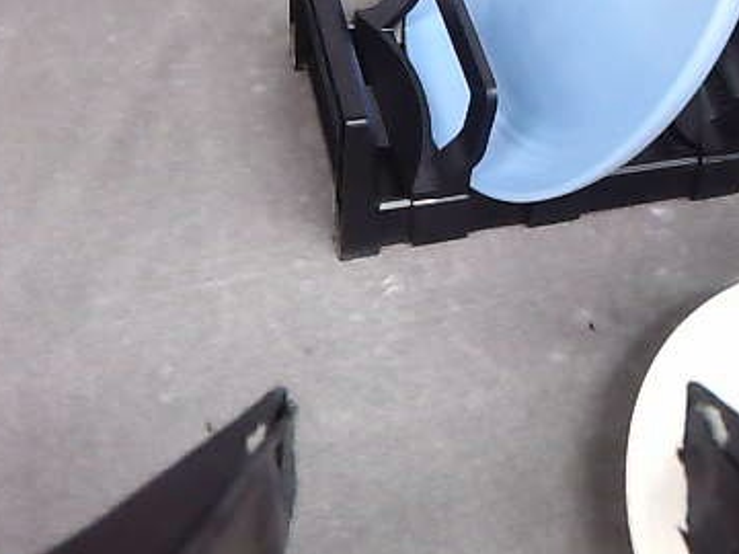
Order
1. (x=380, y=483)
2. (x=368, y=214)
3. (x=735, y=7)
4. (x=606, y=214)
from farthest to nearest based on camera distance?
(x=606, y=214) → (x=368, y=214) → (x=380, y=483) → (x=735, y=7)

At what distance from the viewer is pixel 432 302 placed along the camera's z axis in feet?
1.198

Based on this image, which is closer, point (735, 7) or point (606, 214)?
point (735, 7)

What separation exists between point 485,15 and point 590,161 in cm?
11.8

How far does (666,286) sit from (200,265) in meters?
0.186

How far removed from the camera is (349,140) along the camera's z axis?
317mm

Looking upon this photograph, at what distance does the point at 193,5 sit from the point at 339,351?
19.9 centimetres

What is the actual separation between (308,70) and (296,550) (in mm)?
213

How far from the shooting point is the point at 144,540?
0.302ft

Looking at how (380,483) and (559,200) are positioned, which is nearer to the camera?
(380,483)

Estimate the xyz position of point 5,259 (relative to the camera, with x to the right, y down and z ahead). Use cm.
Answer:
(-13.4, -0.8, 36.9)

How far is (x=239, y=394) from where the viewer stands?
34.2 cm

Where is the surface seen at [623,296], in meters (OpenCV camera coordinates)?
(0.102, 0.008, 0.370)

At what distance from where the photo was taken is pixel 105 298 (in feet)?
1.185

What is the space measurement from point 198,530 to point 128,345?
0.867 feet

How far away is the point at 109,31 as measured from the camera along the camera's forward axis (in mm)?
437

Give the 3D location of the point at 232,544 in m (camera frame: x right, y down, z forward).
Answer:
(-0.014, 0.028, 0.105)

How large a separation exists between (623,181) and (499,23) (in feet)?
0.287

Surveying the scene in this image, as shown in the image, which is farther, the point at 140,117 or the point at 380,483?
the point at 140,117

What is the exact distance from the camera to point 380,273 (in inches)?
14.61

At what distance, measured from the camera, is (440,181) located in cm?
36.4

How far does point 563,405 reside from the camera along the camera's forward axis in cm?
34.3

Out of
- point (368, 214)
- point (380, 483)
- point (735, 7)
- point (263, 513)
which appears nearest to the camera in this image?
point (263, 513)
